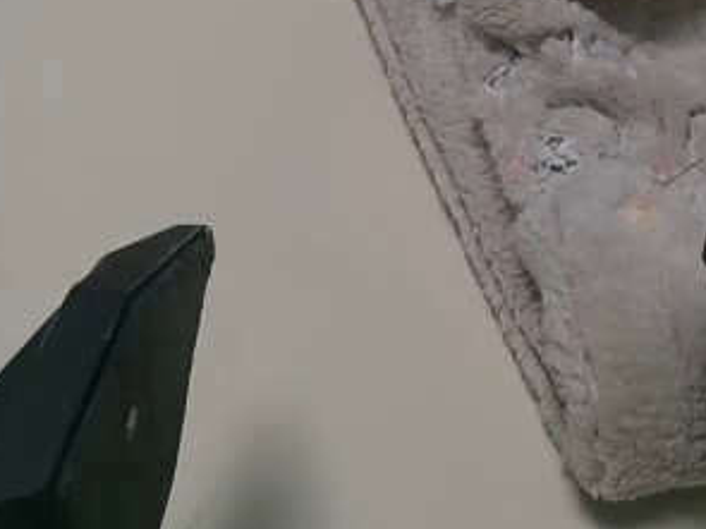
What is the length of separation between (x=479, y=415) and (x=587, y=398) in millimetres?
22

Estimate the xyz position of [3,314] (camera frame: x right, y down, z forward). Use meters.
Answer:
(-0.057, 0.008, 0.154)

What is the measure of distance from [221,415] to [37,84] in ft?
0.27

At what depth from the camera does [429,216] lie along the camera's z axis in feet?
0.59

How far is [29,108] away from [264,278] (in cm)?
6.1

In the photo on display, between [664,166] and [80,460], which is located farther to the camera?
[664,166]

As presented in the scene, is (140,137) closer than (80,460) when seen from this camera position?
No

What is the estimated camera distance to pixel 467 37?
0.601ft

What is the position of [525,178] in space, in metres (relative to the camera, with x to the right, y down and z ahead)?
(0.030, -0.015, 0.162)

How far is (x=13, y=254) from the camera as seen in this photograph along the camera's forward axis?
161mm

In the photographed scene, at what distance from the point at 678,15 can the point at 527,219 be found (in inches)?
2.18

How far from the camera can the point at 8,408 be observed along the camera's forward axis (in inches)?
3.27

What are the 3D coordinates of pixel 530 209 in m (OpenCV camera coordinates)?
(0.030, -0.009, 0.156)

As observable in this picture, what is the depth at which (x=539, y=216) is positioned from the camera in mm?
154

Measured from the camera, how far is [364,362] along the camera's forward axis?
0.518ft

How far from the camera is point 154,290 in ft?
0.33

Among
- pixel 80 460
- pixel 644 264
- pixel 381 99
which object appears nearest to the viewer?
pixel 80 460

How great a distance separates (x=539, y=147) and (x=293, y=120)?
5.3 centimetres

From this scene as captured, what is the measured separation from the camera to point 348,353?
0.16m

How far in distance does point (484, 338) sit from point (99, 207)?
73mm

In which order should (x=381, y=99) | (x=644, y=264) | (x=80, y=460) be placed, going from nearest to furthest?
(x=80, y=460) → (x=644, y=264) → (x=381, y=99)

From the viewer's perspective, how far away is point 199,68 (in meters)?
0.20

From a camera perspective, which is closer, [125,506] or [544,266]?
[125,506]
